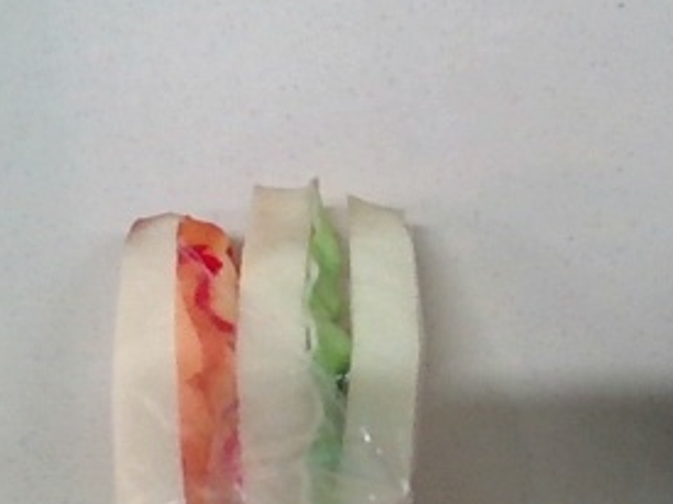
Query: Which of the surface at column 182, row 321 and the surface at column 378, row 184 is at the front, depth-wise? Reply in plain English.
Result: The surface at column 182, row 321 is in front.
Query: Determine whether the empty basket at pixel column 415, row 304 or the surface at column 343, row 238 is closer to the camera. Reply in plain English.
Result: This photo doesn't show any empty basket.
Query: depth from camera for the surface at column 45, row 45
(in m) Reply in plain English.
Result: It's 0.201 m away.
